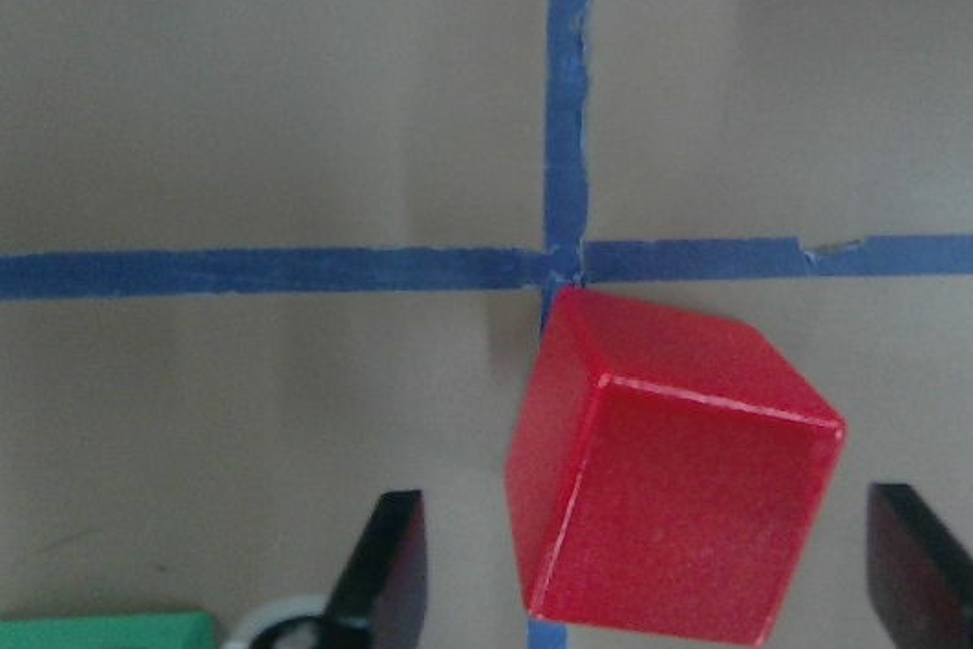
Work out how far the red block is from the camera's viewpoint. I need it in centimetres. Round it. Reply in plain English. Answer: Somewhere near 15 cm.
